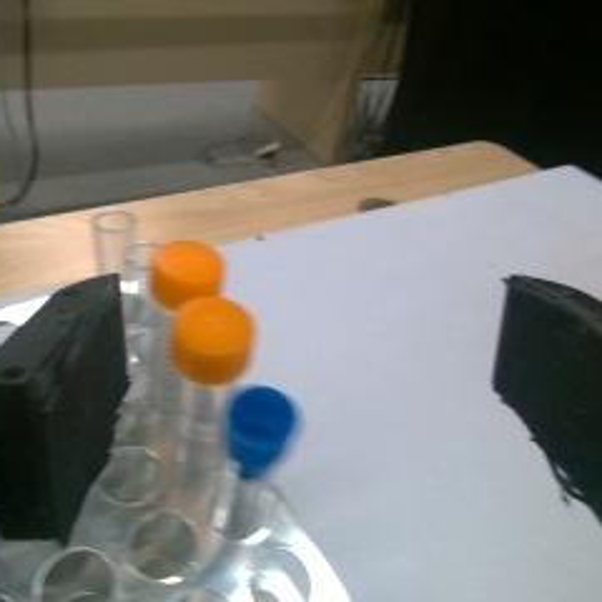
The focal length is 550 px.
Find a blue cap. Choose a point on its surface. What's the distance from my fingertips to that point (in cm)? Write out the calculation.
Where the fingertips would meet: at (301, 337), depth ≈ 11.4 cm
Blue cap: at (262, 420), depth ≈ 12.5 cm
Ahead = object depth − fingertip depth = 12.5 − 11.4 = 1.1 cm
Right of the fingertips ≈ -0.8 cm
Down from the fingertips ≈ 2.0 cm
Total distance = √(ahead² + right² + down²) = √(1.1² + (-0.8)² + 2.0²) = 2.4 cm
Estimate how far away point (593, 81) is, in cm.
112.3
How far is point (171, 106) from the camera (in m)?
2.241
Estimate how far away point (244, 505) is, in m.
0.160
